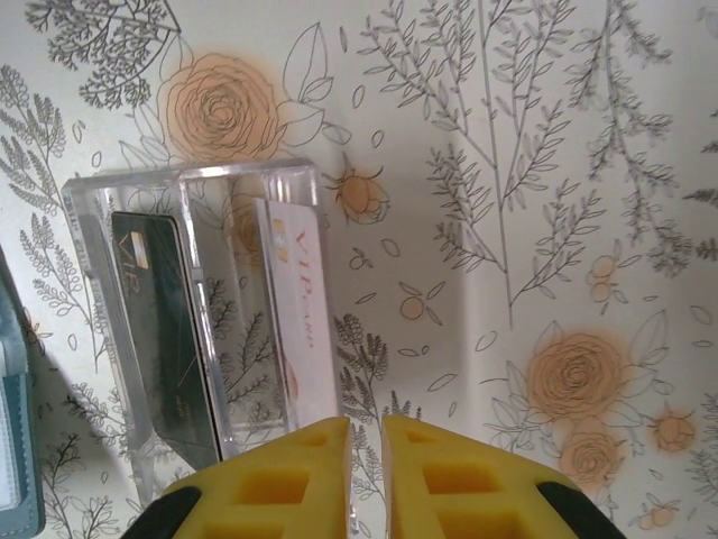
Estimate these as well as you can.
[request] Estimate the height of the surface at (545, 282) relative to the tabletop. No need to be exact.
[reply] roughly 0 cm
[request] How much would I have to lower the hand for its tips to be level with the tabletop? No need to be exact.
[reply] roughly 8 cm
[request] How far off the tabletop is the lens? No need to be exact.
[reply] roughly 16 cm
